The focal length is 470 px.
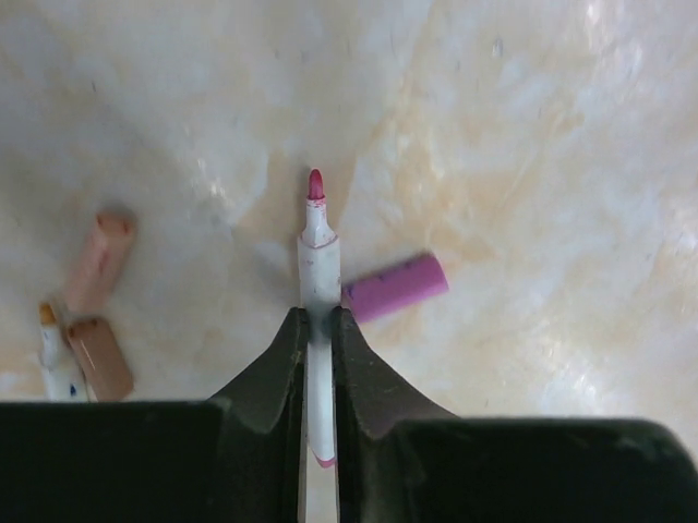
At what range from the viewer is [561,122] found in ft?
0.430

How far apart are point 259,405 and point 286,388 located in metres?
0.012

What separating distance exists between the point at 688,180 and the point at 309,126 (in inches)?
4.36

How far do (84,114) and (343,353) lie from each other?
0.094 meters

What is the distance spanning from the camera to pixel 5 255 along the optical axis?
0.140 metres

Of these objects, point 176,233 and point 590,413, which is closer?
point 176,233

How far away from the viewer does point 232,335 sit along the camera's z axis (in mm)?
158

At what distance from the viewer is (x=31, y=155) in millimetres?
126

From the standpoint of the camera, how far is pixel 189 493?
0.036 meters

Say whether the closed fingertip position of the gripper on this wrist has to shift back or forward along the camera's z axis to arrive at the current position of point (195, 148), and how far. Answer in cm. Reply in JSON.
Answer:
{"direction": "back", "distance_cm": 2.1}

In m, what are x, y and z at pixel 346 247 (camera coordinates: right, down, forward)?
(-0.001, -0.004, 0.145)

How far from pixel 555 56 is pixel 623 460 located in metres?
0.117

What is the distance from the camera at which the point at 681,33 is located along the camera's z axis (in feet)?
0.401

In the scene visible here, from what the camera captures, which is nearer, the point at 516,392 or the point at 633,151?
the point at 633,151

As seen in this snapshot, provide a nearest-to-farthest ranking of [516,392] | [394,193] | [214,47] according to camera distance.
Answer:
[214,47] → [394,193] → [516,392]

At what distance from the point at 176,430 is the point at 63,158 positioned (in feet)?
0.399

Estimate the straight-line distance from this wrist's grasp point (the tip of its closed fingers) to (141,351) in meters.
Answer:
0.065

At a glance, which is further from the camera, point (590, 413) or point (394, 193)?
point (590, 413)

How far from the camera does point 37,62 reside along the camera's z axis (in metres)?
0.116

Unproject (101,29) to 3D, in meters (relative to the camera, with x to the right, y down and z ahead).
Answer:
(-0.062, -0.058, 0.113)

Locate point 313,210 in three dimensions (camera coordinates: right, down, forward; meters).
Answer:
(-0.010, -0.014, 0.132)

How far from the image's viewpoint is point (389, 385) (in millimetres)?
88

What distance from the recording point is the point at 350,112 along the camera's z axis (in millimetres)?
126

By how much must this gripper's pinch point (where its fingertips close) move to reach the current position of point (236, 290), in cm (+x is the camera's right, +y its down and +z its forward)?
(-2.8, -1.0, 0.1)

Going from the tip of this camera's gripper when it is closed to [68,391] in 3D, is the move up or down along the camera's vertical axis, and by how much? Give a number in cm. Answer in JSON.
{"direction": "down", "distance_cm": 2.5}

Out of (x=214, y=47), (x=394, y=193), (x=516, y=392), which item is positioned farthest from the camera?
(x=516, y=392)

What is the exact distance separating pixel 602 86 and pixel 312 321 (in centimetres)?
10.3
